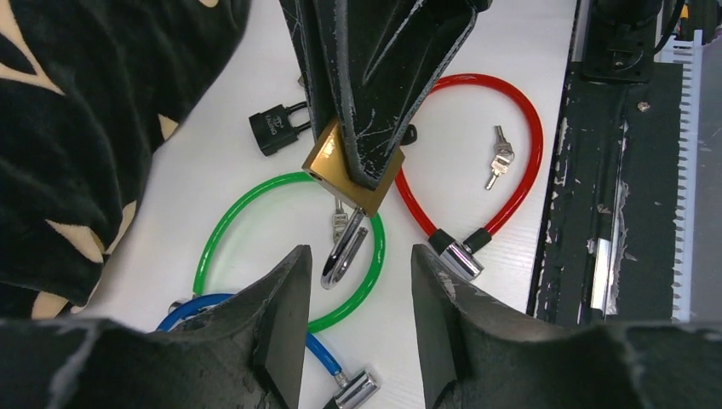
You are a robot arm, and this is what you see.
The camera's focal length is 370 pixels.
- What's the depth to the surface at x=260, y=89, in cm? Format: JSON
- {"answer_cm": 51.6}
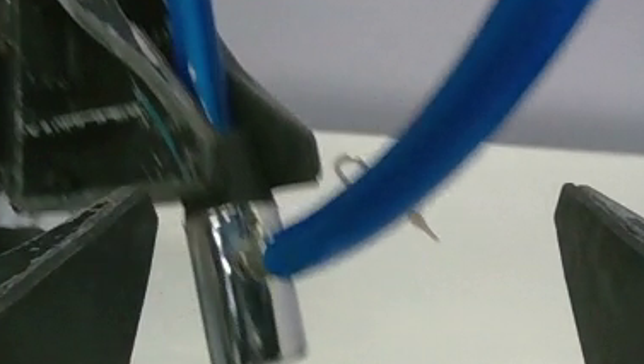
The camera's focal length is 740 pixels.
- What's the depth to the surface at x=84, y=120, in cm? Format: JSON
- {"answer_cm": 21.4}
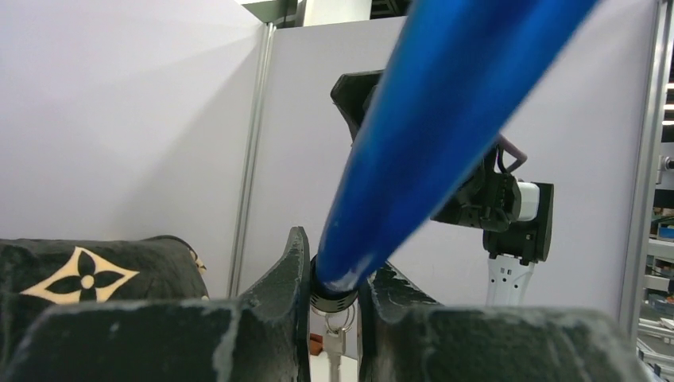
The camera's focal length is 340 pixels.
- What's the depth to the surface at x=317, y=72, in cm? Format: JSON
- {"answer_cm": 105.5}
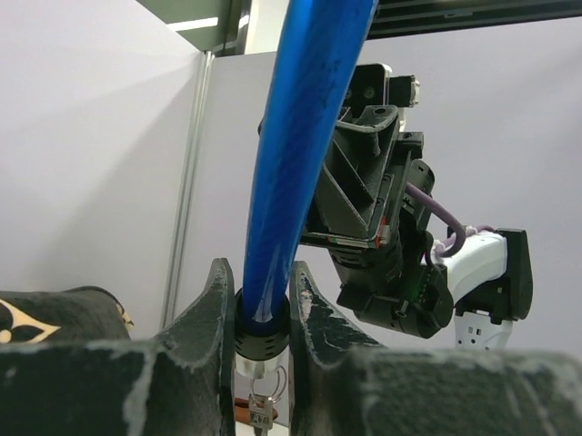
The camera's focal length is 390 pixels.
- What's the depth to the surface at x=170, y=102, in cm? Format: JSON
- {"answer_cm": 105.6}
